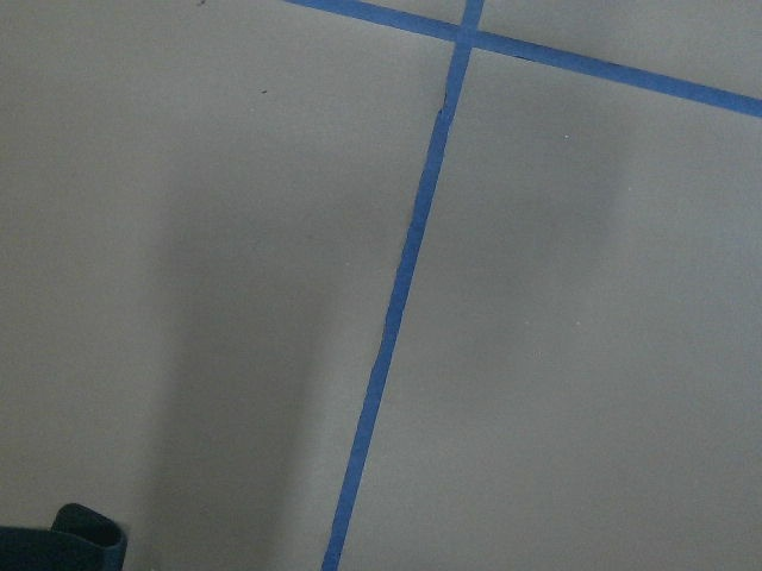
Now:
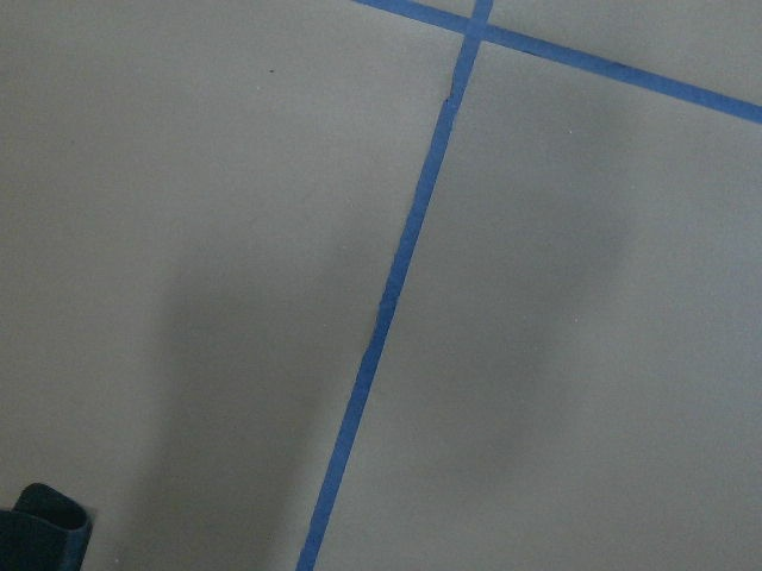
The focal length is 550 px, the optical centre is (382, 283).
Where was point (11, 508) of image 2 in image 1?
[49, 528]
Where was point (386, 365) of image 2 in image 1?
[394, 376]
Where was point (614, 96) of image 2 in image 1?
[609, 97]
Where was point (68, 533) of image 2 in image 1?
[105, 550]
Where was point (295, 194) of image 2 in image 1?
[296, 214]
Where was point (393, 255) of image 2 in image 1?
[395, 269]
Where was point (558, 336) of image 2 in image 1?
[561, 338]
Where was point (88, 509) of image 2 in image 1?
[122, 525]
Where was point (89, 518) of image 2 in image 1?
[124, 533]
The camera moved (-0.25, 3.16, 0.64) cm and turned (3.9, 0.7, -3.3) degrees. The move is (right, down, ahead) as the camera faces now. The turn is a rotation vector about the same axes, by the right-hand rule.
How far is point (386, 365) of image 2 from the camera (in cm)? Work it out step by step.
Match in image 1: (394, 376)
Lens distortion: small
Corrected for the turn = (394, 376) rotated by (-3.9, -0.7, 3.3) degrees = (381, 415)
Disparity in y = 415 - 365 = 50 px
Pixels from centre = 415 - 283 = 132 px
Depth = (focal length * move down - pixels from centre * move ahead) / disparity = (550 * 3.16 - 132 * 0.64) / 50 = (1738 - 84.48) / 50 = 1653.52 / 50 = 33.1 cm
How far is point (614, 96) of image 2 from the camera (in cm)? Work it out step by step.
Match in image 1: (609, 97)
Lens distortion: small
Corrected for the turn = (609, 97) rotated by (-3.9, -0.7, 3.3) degrees = (606, 151)
Disparity in y = 151 - 96 = 55 px
Pixels from centre = 151 - 283 = -132 px
Depth = (focal length * move down - pixels from centre * move ahead) / disparity = (550 * 3.16 - (-132) * 0.64) / 55 = (1738 - (-84.48)) / 55 = 1822.48 / 55 = 33.1 cm
